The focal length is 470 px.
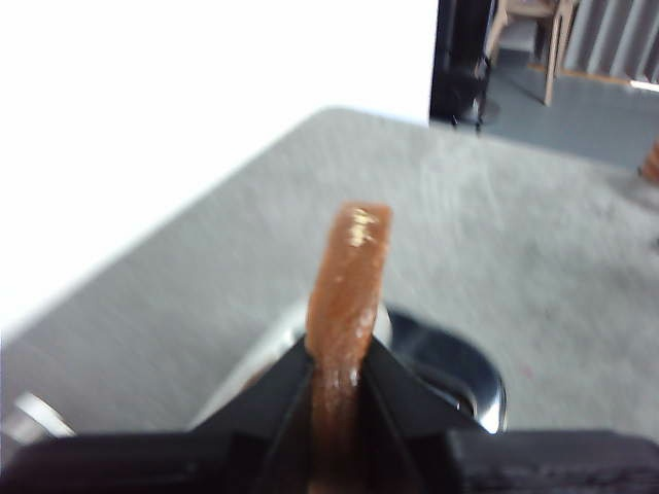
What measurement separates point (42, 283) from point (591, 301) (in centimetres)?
68.0

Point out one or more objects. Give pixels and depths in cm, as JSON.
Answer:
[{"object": "bread", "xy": [348, 289], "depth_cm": 11.1}]

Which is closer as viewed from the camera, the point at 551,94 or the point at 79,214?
the point at 79,214

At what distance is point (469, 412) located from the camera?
0.27 m

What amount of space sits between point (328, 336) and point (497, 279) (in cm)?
54.2

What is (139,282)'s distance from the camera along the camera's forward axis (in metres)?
0.63

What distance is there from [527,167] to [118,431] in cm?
71.3

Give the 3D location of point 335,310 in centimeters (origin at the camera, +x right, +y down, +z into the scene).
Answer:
(0.0, 1.5, 10.9)

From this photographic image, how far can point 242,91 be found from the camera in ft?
2.64

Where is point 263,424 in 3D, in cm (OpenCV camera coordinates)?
(-1.3, 3.1, 8.1)

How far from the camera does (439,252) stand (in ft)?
2.13

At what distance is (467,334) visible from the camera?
542 mm

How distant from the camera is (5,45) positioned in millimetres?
473

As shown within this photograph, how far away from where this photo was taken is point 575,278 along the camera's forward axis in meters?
0.60

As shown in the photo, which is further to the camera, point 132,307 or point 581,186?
point 581,186

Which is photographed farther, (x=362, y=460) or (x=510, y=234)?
(x=510, y=234)

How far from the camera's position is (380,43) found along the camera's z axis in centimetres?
118.0
